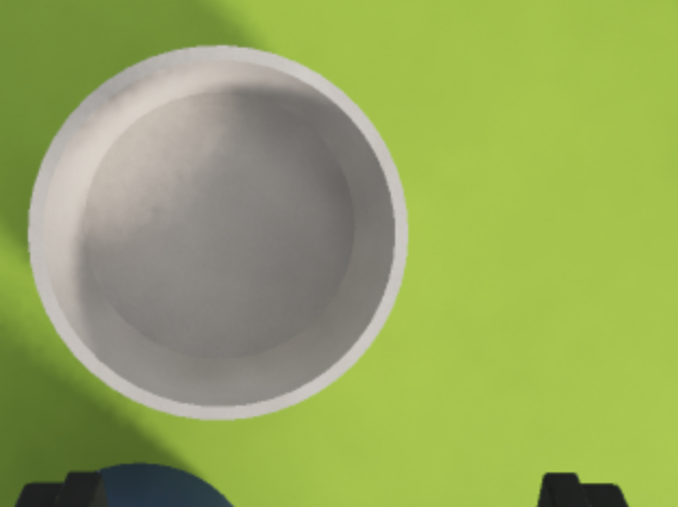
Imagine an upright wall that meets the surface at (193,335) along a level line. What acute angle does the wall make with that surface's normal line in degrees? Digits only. 0
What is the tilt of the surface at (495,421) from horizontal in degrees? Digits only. 0
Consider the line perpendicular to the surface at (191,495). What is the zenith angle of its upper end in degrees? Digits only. 89
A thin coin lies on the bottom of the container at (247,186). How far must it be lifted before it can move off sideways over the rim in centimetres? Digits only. 3.4
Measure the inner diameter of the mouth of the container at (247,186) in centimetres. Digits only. 7.9
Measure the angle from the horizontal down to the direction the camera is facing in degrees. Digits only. 79
